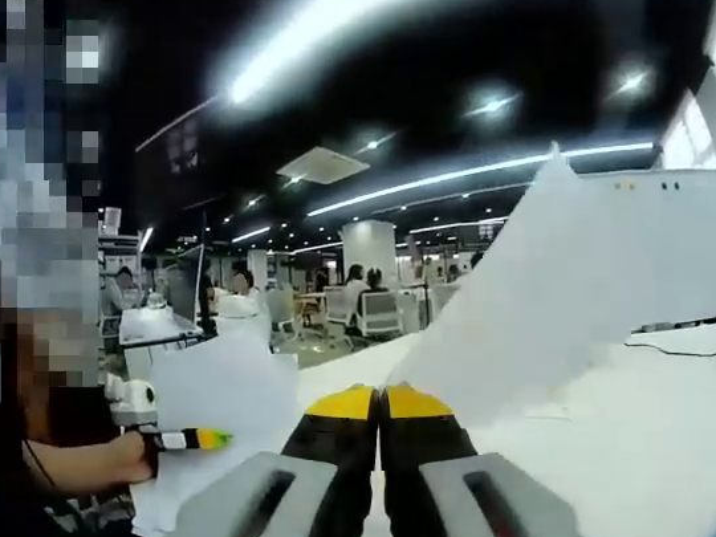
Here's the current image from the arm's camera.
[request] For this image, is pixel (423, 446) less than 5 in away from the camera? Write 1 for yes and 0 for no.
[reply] 1
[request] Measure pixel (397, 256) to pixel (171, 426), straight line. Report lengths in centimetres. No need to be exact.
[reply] 448 cm.
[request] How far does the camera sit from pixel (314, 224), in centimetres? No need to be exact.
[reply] 472 cm.
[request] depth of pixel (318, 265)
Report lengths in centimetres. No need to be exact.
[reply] 468 cm.
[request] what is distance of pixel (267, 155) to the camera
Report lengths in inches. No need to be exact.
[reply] 133 in.
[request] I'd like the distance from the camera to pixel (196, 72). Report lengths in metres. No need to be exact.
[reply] 1.69 m.
